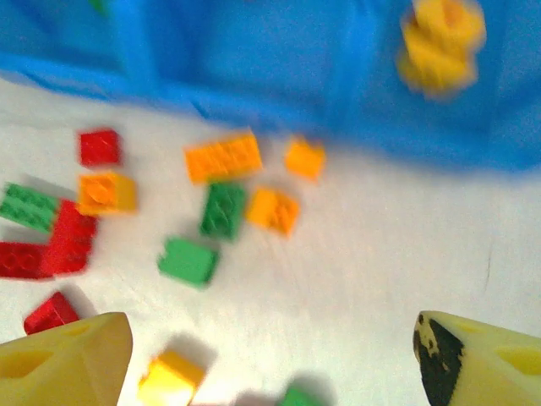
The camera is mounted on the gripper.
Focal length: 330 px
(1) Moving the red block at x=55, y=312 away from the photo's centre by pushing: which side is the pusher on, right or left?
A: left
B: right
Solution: B
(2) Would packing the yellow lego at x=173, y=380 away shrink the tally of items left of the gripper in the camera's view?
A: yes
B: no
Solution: A
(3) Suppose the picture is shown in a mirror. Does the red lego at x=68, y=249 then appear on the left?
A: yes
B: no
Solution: B
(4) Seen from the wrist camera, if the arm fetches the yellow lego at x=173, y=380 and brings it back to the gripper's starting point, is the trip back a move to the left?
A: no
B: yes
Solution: A
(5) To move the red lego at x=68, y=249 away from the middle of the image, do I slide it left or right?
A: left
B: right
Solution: A
